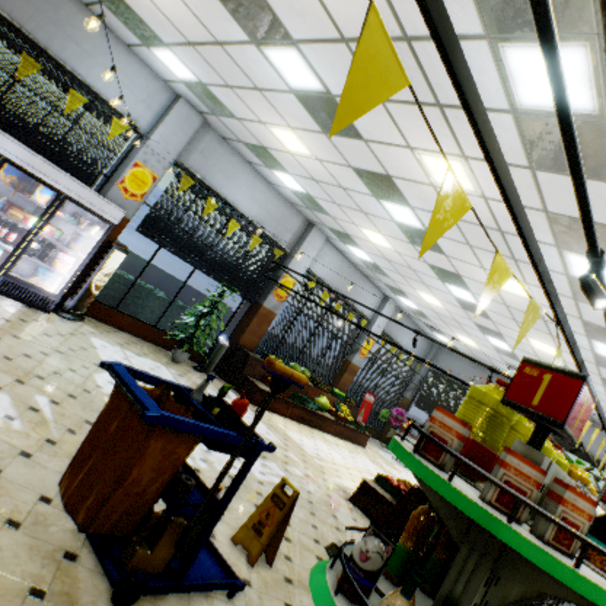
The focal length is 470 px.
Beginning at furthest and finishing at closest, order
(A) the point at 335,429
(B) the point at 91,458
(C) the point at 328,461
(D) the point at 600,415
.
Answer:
1. (A) the point at 335,429
2. (C) the point at 328,461
3. (D) the point at 600,415
4. (B) the point at 91,458

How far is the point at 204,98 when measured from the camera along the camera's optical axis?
927 centimetres

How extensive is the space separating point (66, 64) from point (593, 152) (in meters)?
8.81

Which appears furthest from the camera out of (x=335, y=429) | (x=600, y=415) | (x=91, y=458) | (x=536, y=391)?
(x=335, y=429)

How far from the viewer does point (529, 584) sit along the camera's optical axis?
1661 mm

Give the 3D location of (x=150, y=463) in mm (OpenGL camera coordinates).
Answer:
(-935, -998, -3167)

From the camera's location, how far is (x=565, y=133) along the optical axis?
1733 millimetres

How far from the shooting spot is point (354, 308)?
16.5 meters

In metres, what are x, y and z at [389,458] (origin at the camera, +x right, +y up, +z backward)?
(3.30, -5.68, -17.49)

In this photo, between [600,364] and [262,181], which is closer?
[600,364]

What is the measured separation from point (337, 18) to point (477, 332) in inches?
451

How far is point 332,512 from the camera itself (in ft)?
25.2

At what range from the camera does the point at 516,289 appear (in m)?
8.62

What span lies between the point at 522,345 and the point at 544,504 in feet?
39.1

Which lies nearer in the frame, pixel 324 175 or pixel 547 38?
pixel 547 38

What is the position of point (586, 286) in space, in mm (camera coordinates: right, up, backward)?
(1613, 98, -2477)

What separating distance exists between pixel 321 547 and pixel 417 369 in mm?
15008

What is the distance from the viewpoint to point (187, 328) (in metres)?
11.7

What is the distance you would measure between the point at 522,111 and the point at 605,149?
0.84 m

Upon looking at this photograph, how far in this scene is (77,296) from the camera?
9561 millimetres

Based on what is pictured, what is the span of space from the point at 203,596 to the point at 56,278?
22.7 ft

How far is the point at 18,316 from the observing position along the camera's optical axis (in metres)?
7.96

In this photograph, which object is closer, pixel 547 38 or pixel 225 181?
pixel 547 38
